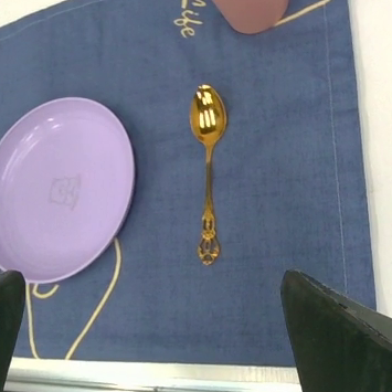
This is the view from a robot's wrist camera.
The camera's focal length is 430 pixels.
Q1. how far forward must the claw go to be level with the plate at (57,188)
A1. Something like 9.7 inches.

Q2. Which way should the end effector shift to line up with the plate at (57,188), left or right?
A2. I'd say left.

